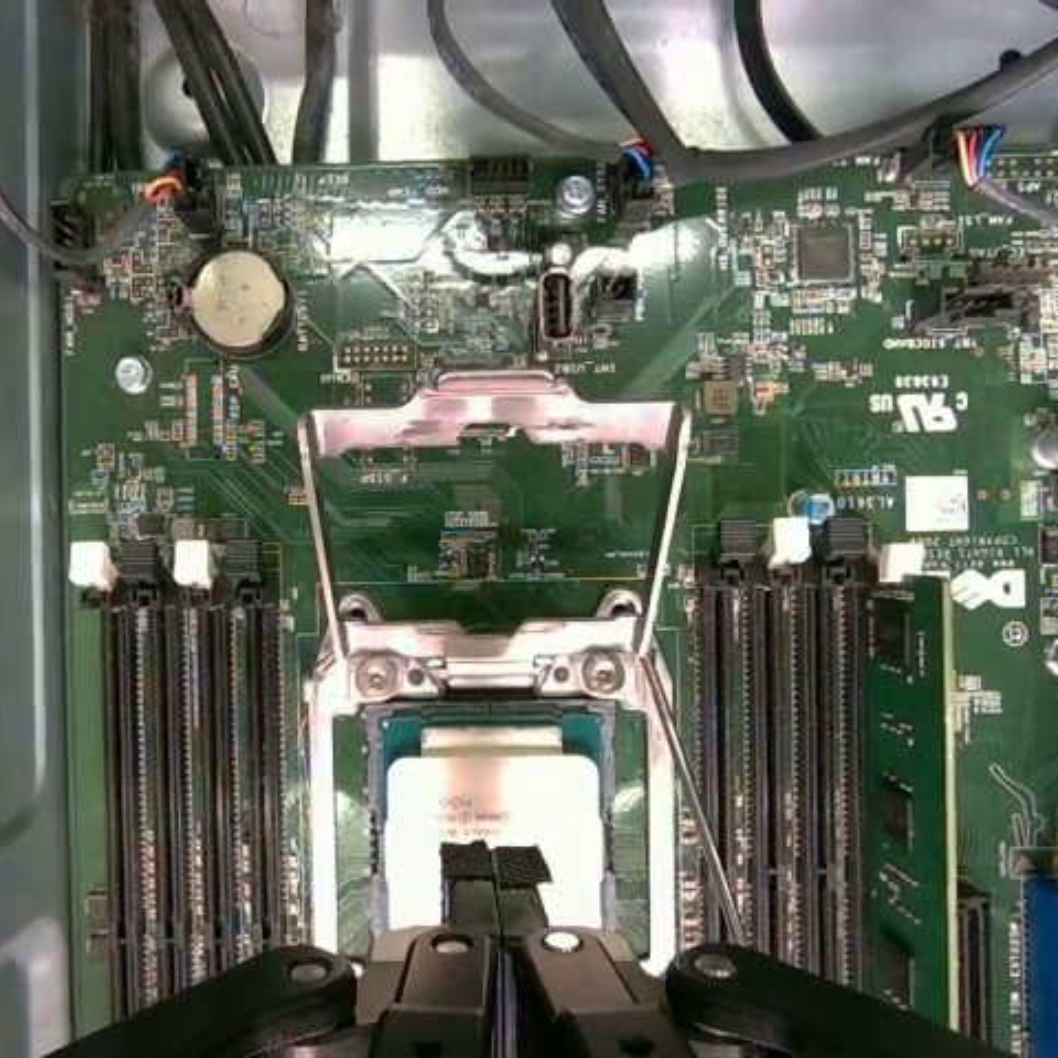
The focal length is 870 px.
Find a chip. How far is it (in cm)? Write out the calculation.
Position in the image: (823, 243)
Edge pixels: (824, 225), (824, 281)
Apparent size = 281 - 225 = 56 px
Physical size ~ 1.2 cm
Depth = focal length * physical size / apparent size = 870 * 1.2 / 56 = 18.6 cm
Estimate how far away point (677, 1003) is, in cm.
10.2
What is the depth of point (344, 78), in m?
0.200
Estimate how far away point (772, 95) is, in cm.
18.5
